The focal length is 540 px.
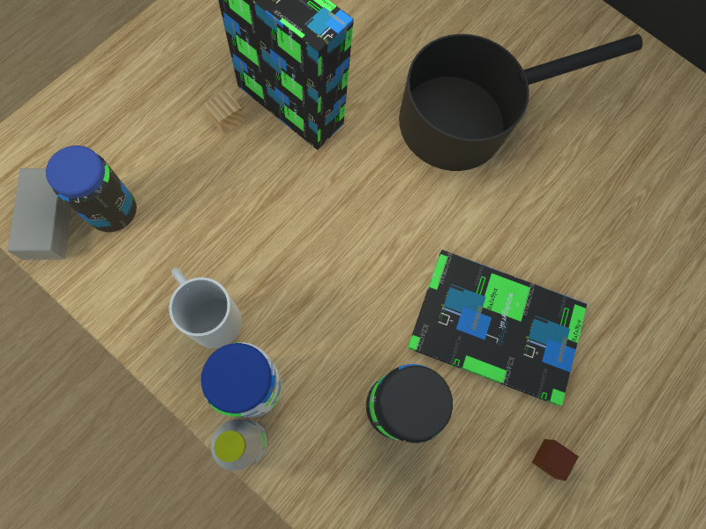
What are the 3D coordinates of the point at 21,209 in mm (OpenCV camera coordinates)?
(-434, -72, 711)

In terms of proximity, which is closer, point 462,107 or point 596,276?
point 596,276

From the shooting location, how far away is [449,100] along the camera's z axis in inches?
33.24

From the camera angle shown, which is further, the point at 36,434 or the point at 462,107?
the point at 36,434

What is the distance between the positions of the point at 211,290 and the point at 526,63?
0.612m

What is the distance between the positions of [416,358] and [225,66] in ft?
1.732

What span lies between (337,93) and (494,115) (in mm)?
269

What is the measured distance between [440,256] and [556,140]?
27.5 centimetres

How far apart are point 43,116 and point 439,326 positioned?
0.647 meters

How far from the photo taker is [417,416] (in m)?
0.567

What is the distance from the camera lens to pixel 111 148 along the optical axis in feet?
2.585

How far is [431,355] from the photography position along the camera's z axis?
28.44 inches

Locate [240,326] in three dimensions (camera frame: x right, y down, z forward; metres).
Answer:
(-0.149, 0.083, 0.721)

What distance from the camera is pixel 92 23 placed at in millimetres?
1625

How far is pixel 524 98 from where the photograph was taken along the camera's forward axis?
0.756 metres

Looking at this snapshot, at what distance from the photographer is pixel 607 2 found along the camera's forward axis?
36.25 inches

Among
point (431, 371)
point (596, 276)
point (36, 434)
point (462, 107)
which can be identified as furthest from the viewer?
point (36, 434)

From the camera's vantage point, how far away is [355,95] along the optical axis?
84.0cm

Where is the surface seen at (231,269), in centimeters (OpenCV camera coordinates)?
(-16.7, 0.7, 75.0)

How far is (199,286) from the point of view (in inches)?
25.93

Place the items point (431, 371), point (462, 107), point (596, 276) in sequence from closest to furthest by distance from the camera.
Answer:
point (431, 371) < point (596, 276) < point (462, 107)

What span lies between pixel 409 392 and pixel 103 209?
0.439 metres

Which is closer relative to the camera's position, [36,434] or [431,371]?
[431,371]
